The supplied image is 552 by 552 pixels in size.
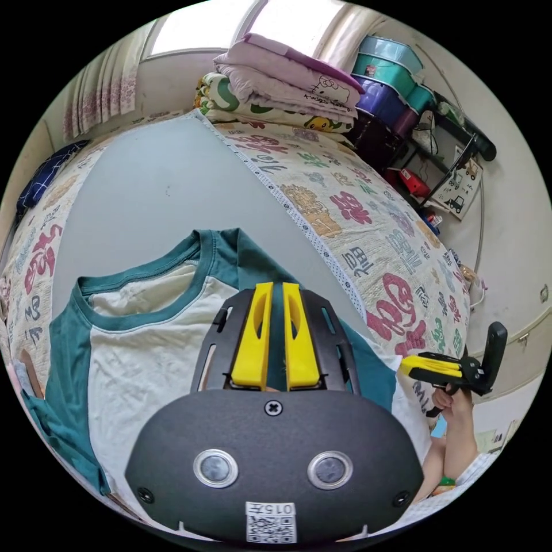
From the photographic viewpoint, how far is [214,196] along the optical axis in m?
0.303

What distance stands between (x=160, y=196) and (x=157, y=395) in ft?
1.201

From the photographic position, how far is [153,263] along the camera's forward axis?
0.679ft

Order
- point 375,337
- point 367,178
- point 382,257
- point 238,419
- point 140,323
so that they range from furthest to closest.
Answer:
point 367,178
point 382,257
point 375,337
point 140,323
point 238,419

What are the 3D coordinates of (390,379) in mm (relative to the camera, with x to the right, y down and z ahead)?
(206, 179, 218)

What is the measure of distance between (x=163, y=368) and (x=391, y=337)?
429 millimetres

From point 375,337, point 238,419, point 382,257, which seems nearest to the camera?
point 238,419

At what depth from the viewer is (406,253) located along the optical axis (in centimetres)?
47.5

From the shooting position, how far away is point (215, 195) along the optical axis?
0.307 m

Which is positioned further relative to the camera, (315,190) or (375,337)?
(315,190)

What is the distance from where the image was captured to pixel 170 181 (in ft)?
0.964

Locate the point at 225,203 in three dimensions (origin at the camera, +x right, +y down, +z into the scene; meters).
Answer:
(-0.107, -0.159, 0.302)

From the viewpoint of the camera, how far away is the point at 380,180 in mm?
803

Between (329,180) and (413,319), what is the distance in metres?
0.545

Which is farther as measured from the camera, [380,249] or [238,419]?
[380,249]

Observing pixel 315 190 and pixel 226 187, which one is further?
pixel 315 190

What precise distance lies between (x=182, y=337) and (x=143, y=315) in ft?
0.206

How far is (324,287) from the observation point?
10.94 inches

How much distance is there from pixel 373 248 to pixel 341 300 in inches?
9.63

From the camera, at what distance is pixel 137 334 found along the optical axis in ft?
0.521

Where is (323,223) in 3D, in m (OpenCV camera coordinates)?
(0.118, -0.146, 0.386)

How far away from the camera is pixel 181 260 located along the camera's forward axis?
220 millimetres

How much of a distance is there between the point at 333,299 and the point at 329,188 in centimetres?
41.8
